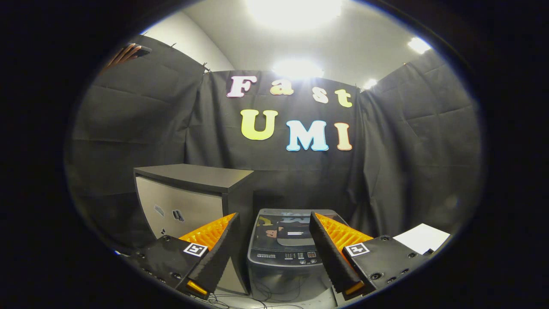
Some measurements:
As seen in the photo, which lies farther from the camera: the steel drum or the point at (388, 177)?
not in frame

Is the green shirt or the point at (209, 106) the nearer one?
not found

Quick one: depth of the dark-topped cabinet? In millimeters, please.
288

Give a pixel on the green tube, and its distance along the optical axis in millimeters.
no green tube visible

